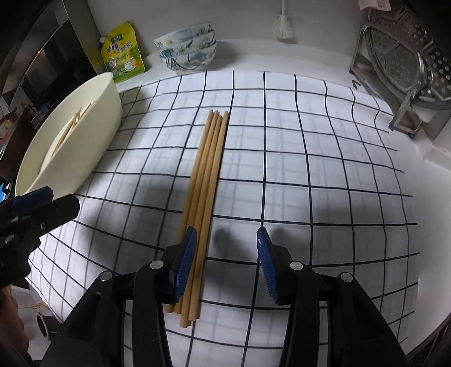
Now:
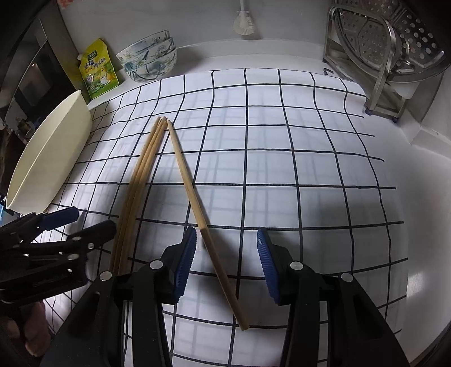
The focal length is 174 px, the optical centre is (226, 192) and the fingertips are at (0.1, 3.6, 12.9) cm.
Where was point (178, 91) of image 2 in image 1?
[226, 86]
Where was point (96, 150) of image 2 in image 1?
[133, 137]
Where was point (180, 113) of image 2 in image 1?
[233, 109]
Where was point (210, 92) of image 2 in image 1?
[261, 92]
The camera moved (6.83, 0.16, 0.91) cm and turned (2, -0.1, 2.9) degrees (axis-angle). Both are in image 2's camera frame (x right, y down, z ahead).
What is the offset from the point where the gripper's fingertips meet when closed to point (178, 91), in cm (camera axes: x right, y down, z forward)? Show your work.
In image 1: (226, 86)
Lens distortion: too large to triangulate
Depth by eye ≈ 23.2 cm
Right of the camera ≈ -7.6 cm
Down from the camera ≈ -15.9 cm
From the fingertips = (right, down, depth) − fingertips = (-7.6, -15.9, 23.2) − (0.1, 3.6, 12.9) = (-7.7, -19.5, 10.3) cm
If I closed now, would that point be between the fingertips? no
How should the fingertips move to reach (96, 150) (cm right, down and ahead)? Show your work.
In image 1: (133, 137)
Lens distortion: too large to triangulate
Depth by eye ≈ 21.6 cm
Right of the camera ≈ -21.0 cm
Down from the camera ≈ -6.8 cm
From the fingertips = (right, down, depth) − fingertips = (-21.0, -6.8, 21.6) − (0.1, 3.6, 12.9) = (-21.1, -10.4, 8.7) cm
If I closed now, would that point be between the fingertips? no
